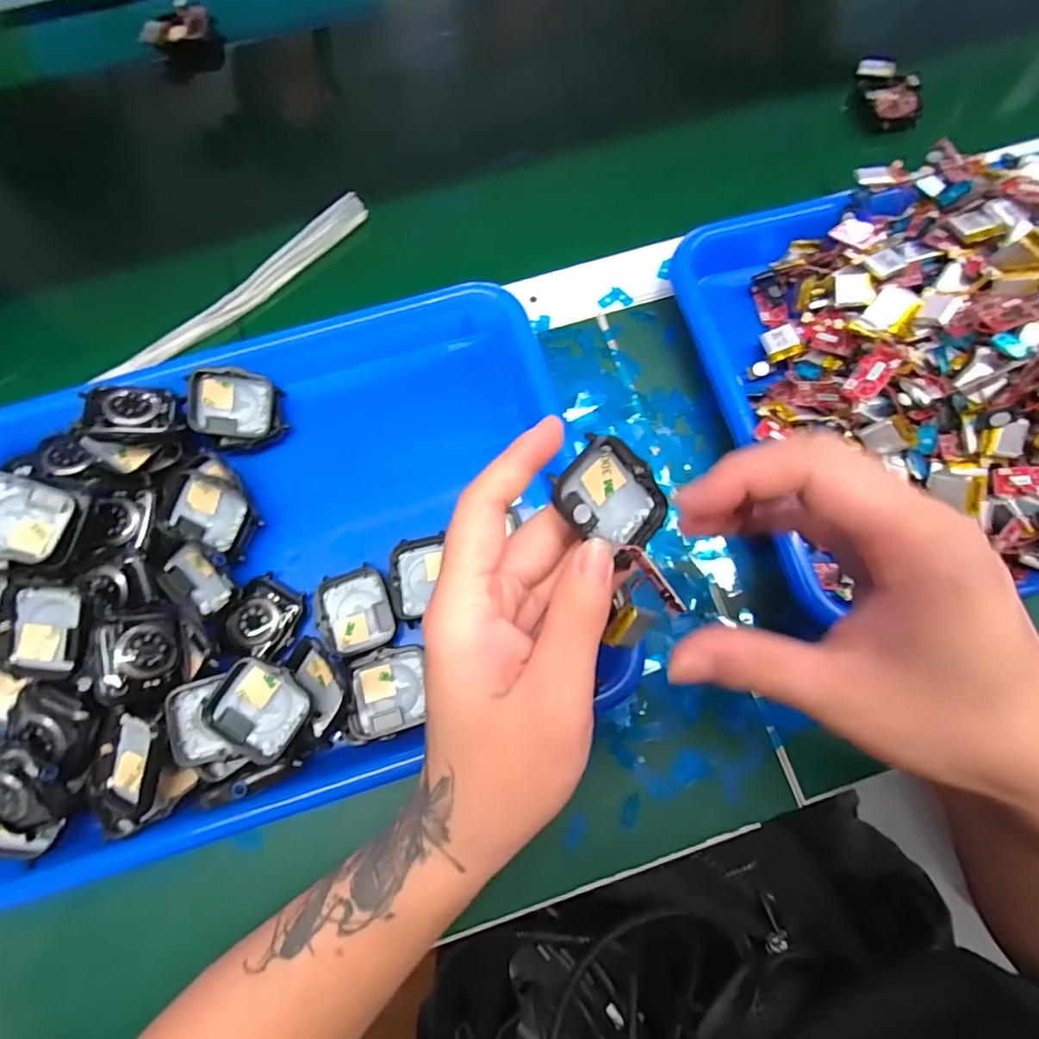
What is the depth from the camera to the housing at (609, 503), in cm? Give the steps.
Opposite edges: (571, 462), (655, 535)
Physical size across the view ≈ 4.3 cm
Apparent size = √((655 − 571)² + (535 − 462)²) = 111 px
Focal length ≈ 520 px
Distance from the camera = focal length × physical size ÷ apparent size = 520 × 4.3 ÷ 111 = 20.1 cm
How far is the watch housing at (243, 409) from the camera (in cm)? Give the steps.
Opposite edges: (186, 409), (281, 409)
Physical size across the view ≈ 5.5 cm
Apparent size = 281 − 186 = 95 px
Distance from the camera = focal length × physical size ÷ apparent size = 520 × 5.5 ÷ 95 = 30.1 cm
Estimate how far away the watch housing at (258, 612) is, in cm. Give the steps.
Opposite edges: (282, 584), (241, 656)
Physical size across the view ≈ 4.3 cm
Apparent size = √((282 − 241)² + (656 − 584)²) = 83 px
Distance from the camera = focal length × physical size ÷ apparent size = 520 × 4.3 ÷ 83 = 26.9 cm
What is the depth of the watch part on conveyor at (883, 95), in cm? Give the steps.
Opposite edges: (886, 58), (886, 133)
Physical size across the view ≈ 5.5 cm
Apparent size = 133 − 58 = 75 px
Distance from the camera = focal length × physical size ÷ apparent size = 520 × 5.5 ÷ 75 = 38.1 cm
